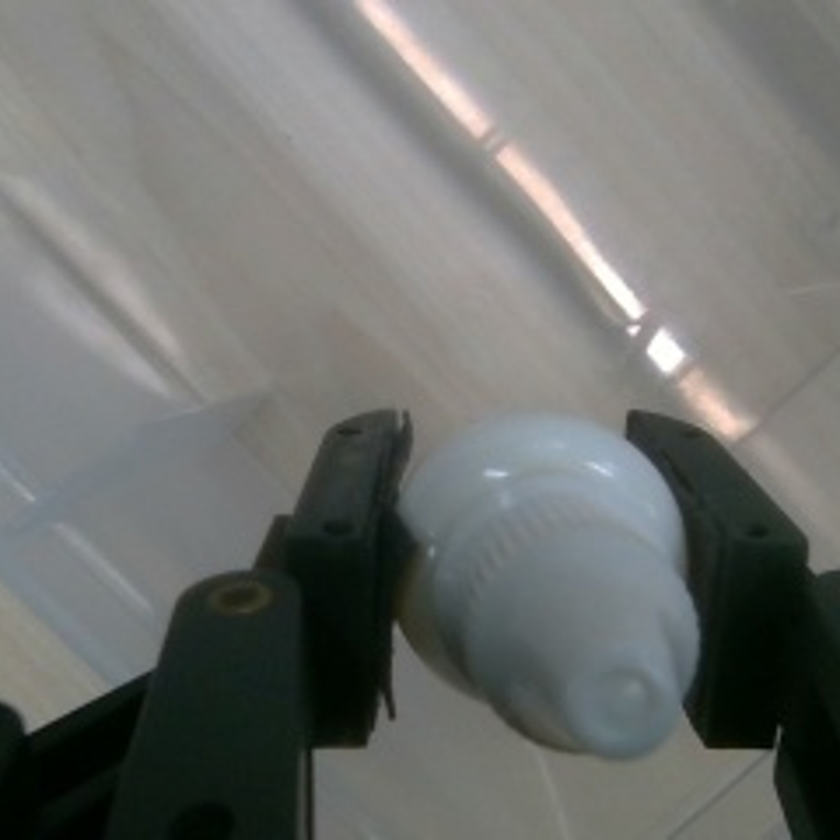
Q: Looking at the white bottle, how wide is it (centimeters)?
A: 3.0cm
